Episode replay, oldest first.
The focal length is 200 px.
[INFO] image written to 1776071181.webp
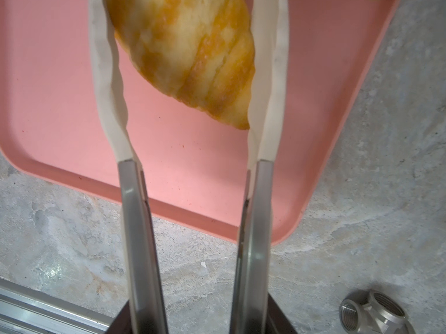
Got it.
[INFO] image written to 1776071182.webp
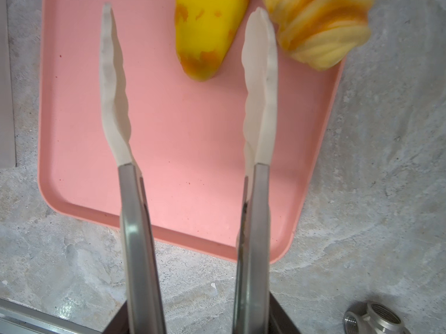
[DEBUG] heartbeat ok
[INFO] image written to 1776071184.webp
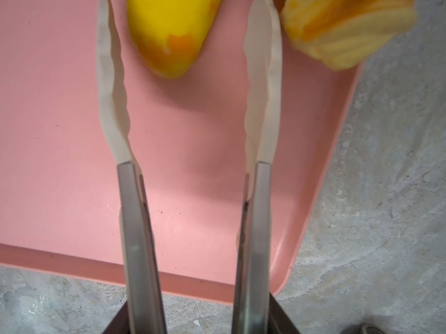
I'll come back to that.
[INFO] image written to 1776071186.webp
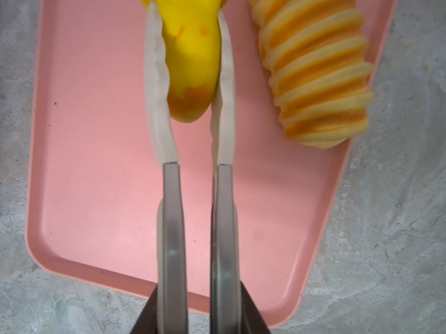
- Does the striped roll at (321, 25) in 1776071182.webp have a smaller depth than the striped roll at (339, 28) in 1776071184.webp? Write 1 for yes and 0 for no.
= 0
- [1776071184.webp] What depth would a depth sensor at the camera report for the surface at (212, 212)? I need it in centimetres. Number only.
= 15.1
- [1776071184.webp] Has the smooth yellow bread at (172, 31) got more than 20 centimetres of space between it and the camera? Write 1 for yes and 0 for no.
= 0
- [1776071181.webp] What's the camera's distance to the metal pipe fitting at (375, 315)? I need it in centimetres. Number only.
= 17.4
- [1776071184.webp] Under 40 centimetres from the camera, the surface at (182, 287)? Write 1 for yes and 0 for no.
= 1
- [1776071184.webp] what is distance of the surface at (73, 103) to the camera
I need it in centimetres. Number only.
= 12.5
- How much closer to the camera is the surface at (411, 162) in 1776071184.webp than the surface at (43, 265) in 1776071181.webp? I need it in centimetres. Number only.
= 2.8
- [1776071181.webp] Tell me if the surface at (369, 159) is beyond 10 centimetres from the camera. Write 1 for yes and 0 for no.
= 1
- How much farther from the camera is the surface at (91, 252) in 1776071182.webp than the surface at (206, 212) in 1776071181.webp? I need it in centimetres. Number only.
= 3.6
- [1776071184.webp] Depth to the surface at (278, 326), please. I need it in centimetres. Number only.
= 6.4
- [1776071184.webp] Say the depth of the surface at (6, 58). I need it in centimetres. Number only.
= 11.5
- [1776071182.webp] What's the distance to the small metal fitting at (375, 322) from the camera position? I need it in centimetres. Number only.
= 18.8
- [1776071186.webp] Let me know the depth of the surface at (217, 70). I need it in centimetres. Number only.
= 10.0
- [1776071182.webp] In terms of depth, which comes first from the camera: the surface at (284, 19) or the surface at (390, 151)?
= surface at (284, 19)
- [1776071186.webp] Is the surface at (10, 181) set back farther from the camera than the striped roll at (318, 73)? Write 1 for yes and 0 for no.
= 1
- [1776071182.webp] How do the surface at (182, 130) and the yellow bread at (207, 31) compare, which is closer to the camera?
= yellow bread at (207, 31)
